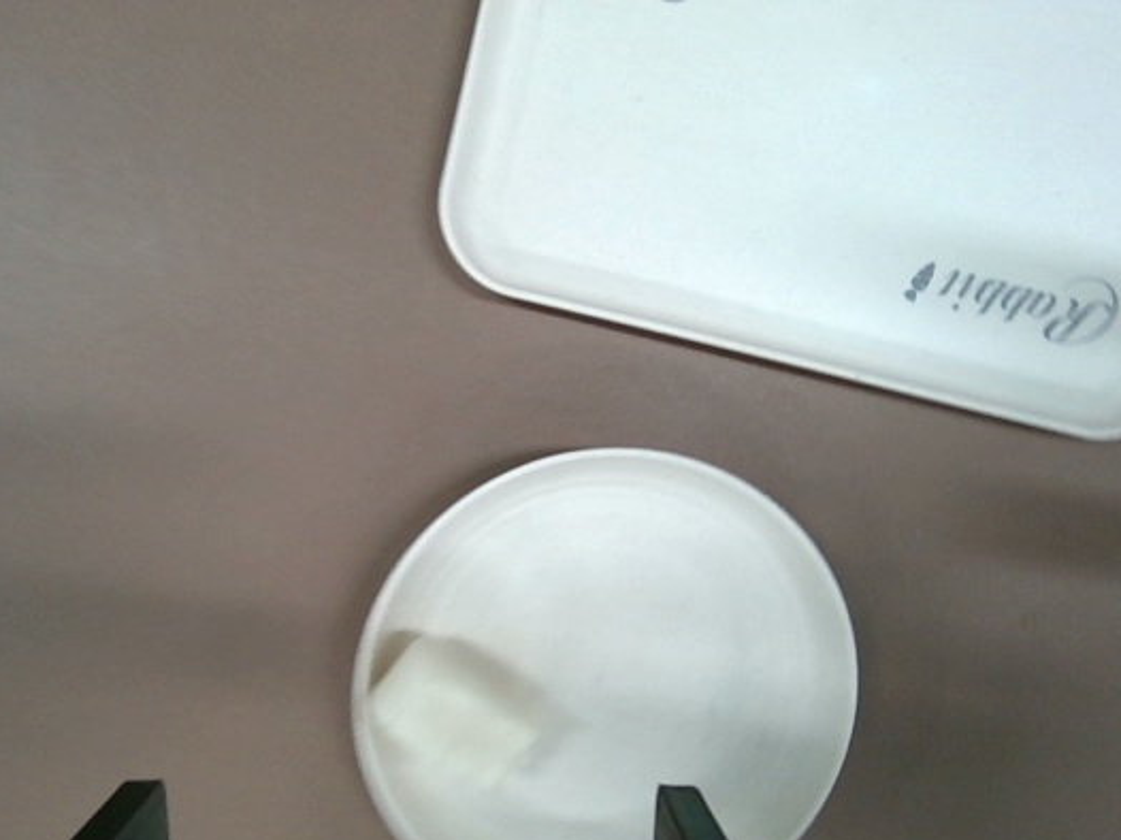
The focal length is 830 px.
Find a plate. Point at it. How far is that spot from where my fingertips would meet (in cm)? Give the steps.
Where the fingertips would meet: pixel (410, 833), depth ≈ 16.4 cm
Plate: pixel (665, 608), depth ≈ 33.6 cm
Forward = object depth − fingertip depth = 33.6 − 16.4 = 17.2 cm
Right of the fingertips ≈ 9.3 cm
Down from the fingertips ≈ -2.7 cm
Distance = √(forward² + right² + down²) = √(17.2² + 9.3² + (-2.7)²) = 19.7 cm
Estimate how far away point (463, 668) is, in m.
0.336
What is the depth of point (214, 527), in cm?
33.1
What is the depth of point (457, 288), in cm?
32.1
